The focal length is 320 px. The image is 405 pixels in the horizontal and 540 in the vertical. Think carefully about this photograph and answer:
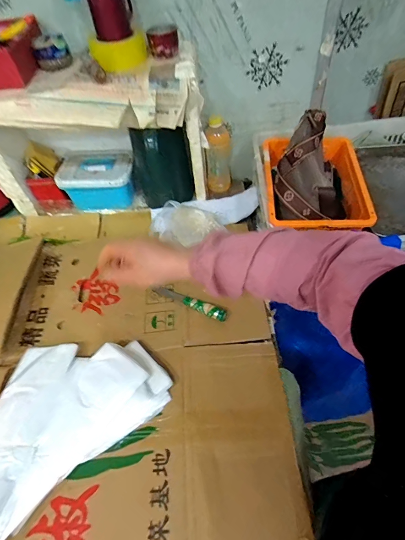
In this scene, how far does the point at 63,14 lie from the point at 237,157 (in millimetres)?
499

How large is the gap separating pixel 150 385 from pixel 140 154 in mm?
537

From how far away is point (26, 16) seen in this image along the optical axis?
655 millimetres

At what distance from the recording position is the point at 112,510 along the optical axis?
46.9 cm

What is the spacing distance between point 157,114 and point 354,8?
1.952ft

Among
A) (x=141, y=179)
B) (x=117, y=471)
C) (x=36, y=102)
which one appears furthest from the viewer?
(x=141, y=179)

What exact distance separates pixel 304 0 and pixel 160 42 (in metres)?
0.300

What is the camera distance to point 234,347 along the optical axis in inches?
24.22

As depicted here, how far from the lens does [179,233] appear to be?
75.9cm

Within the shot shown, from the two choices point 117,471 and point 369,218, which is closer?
point 117,471

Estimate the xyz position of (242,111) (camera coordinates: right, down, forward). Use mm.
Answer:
(103, -406, 815)

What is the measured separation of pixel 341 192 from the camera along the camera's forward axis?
0.776 meters

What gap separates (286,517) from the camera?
18.21 inches

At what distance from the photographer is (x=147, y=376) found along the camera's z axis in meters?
0.564

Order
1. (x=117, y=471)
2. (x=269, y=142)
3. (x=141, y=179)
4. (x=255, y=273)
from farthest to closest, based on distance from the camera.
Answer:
(x=141, y=179)
(x=269, y=142)
(x=117, y=471)
(x=255, y=273)

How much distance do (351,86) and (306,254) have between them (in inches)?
33.08

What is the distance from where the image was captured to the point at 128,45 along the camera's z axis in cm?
62.1

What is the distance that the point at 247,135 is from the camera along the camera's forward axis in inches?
33.71

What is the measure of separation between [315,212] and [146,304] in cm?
40.0

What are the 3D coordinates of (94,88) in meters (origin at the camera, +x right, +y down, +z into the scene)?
(-0.203, -0.342, 0.600)

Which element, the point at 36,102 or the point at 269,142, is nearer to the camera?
the point at 36,102

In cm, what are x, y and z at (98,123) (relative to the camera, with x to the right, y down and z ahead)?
(-20.5, -28.8, 62.4)

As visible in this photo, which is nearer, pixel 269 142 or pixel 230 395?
pixel 230 395
